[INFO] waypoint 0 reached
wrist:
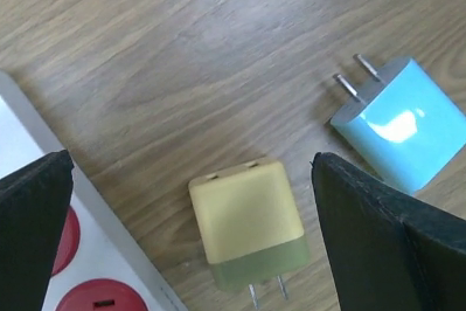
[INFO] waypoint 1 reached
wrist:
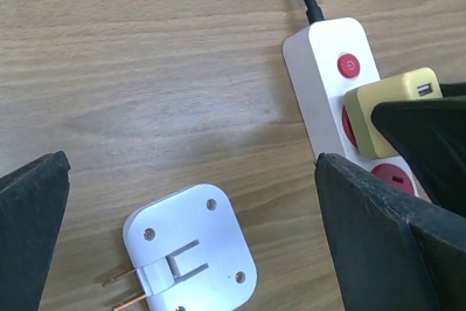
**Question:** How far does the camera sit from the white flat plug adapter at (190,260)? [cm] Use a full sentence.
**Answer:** The white flat plug adapter at (190,260) lies at roughly 22.4 centimetres from the camera.

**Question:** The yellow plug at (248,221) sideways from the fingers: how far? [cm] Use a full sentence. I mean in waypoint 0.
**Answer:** For the fingers to line up with the yellow plug at (248,221), the hand should shift 2.1 centimetres to the right.

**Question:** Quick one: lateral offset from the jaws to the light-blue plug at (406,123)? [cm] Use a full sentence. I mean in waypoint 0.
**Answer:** The left/right displacement of the light-blue plug at (406,123) relative to the tool tip is 8.7 centimetres to the right.

